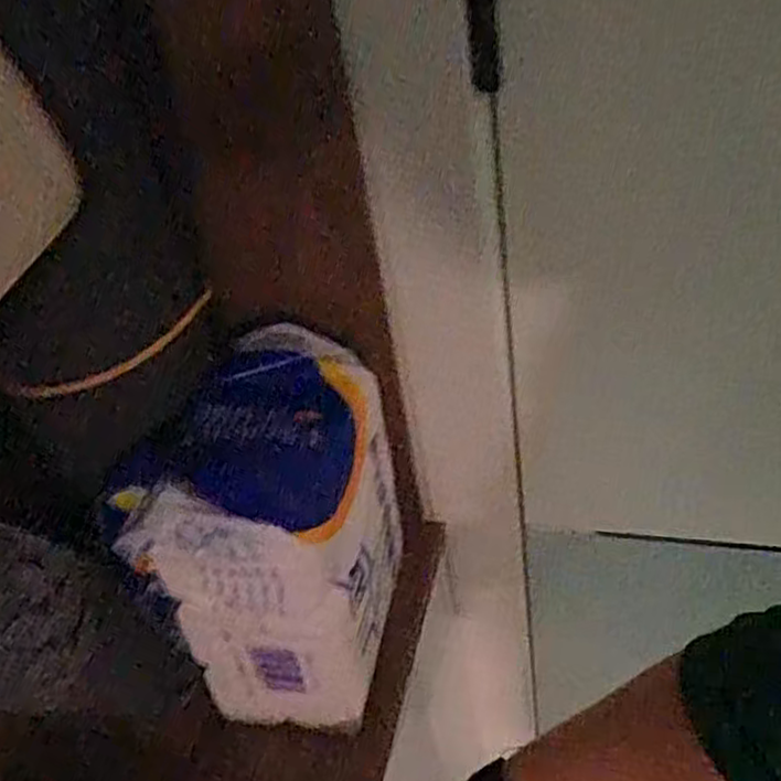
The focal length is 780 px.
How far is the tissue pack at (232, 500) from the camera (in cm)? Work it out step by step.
Edges: (262, 326), (260, 725)
Physical size ≈ 27.2 cm
Apparent size = √((262 − 260)² + (725 − 326)²) = 399 px
Distance = focal length × physical size ÷ apparent size = 780 × 27.2 ÷ 399 = 53.2 cm
